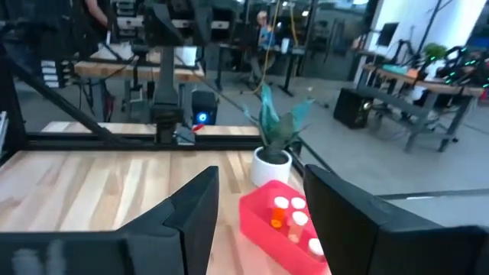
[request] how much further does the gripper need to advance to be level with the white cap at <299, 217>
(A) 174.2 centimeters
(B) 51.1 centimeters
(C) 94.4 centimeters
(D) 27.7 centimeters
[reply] (D)
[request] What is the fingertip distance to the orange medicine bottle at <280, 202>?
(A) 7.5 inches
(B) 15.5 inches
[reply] (B)
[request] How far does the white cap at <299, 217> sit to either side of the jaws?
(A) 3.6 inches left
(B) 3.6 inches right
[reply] (B)
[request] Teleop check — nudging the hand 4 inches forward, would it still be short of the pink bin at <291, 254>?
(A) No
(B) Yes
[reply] (B)
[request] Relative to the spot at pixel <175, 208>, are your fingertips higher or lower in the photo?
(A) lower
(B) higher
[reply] (B)
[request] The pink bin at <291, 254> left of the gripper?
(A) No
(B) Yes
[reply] (A)
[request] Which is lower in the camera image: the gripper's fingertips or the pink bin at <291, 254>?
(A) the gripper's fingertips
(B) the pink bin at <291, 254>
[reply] (B)
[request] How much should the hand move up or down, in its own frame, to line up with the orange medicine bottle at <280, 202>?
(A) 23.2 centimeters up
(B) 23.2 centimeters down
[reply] (B)
